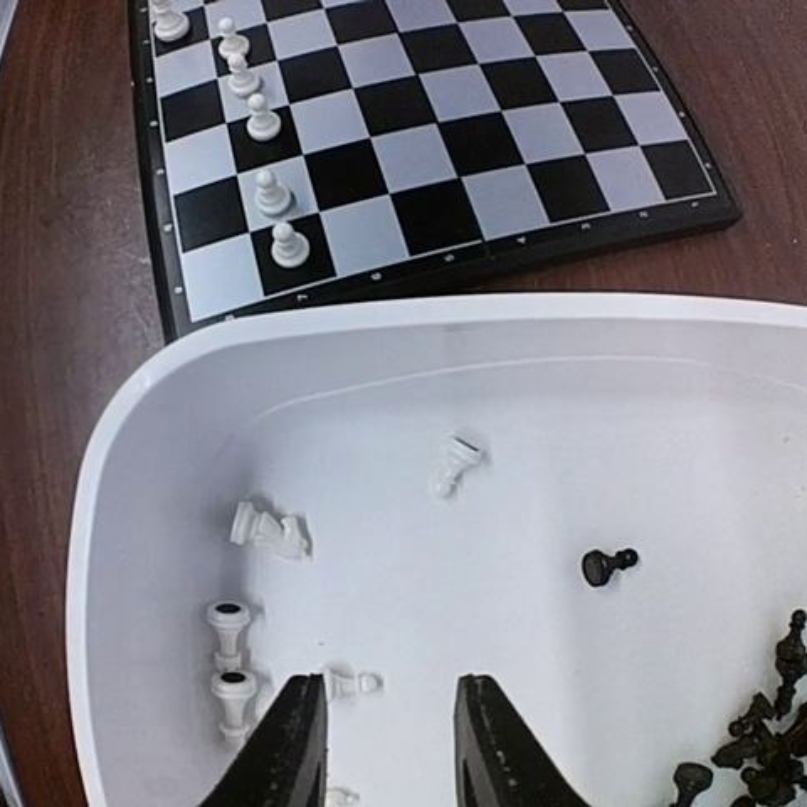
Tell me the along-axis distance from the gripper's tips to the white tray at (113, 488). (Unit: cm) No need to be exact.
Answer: Approximately 8 cm.
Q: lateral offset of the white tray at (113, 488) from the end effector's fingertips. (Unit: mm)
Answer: For the white tray at (113, 488): 85 mm left.
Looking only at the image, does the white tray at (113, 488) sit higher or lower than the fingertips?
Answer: In the image, the white tray at (113, 488) appears higher than the fingertips.
